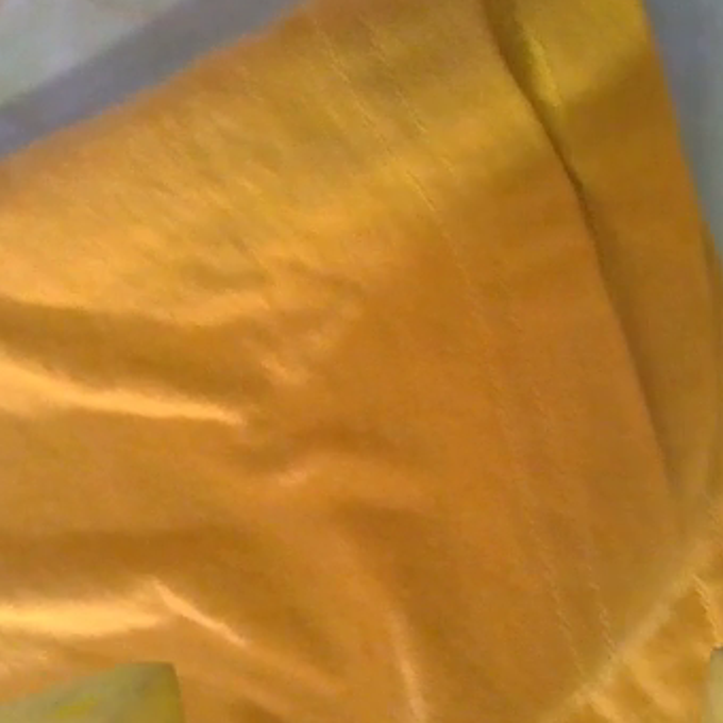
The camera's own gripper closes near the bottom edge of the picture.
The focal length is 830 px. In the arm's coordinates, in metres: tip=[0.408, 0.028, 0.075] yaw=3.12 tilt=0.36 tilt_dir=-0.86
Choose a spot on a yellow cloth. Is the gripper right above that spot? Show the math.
Yellow cloth: pixel (328, 381)
Spot straight below the gripper: (516, 522)
Offset right in the image ~ -0.035 m
Offset up in the image ~ 0.024 m
Image right, in the arm's axes = (cos(yaw), sin(yaw)) = (cos(3.12), sin(3.12)) = (-1.000, 0.022)
Image up, in the arm's axes = (-sin(yaw), cos(yaw)) = (-0.022, -1.000)
Move = offset right * image right + offset up * image up = -0.035 * (-1.000, 0.022) + 0.024 * (-0.022, -1.000) = (0.034, -0.025) m
New position = tip + move = (0.408, 0.028) + (0.034, -0.025) = (0.442, 0.003) m
Distance to move = sqrt(0.034**2 + (-0.025)**2) = 0.042 m
Lined up (within 0.02 m)? 0.042 >= 0.02, so no
